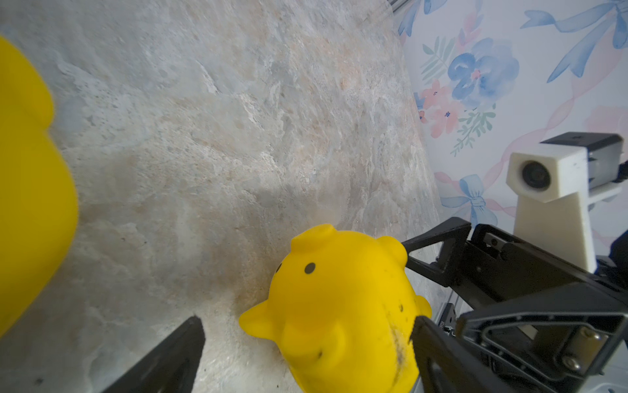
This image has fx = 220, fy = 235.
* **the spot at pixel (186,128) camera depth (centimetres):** 16
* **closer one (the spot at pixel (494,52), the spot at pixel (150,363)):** spot at pixel (150,363)
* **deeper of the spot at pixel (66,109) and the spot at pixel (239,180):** spot at pixel (239,180)
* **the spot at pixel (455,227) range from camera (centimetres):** 21
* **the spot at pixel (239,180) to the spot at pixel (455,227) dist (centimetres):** 20
